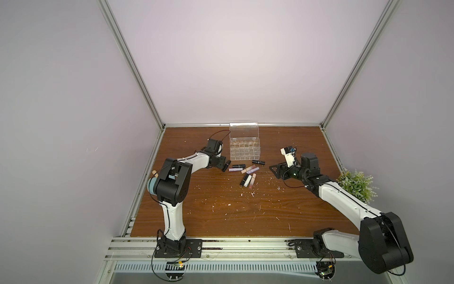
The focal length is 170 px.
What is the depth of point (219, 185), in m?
0.94
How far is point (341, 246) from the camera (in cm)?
55.2
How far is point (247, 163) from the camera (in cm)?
102.8
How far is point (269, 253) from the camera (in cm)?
73.9
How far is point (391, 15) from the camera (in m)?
0.73
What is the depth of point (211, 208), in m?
0.86
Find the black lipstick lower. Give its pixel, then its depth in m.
(246, 175), 0.967 m
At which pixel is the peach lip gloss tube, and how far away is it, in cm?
(243, 171), 98.4 cm
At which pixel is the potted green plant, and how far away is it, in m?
(359, 184), 0.747 m
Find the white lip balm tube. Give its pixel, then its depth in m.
(248, 178), 0.953 m
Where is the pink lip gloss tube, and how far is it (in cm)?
(253, 180), 95.1 cm
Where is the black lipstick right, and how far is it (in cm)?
(254, 161), 103.0 cm
